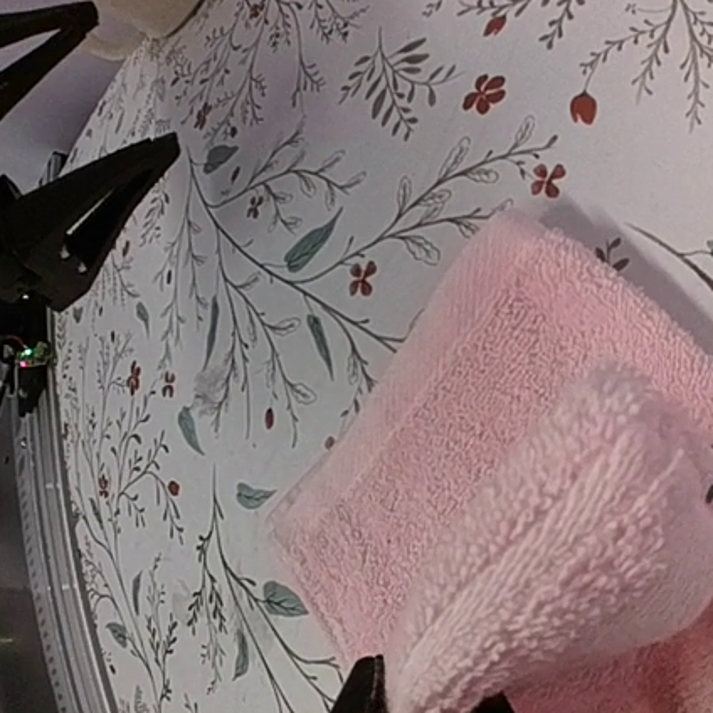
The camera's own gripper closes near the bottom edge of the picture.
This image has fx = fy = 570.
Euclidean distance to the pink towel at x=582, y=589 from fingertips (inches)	1.4
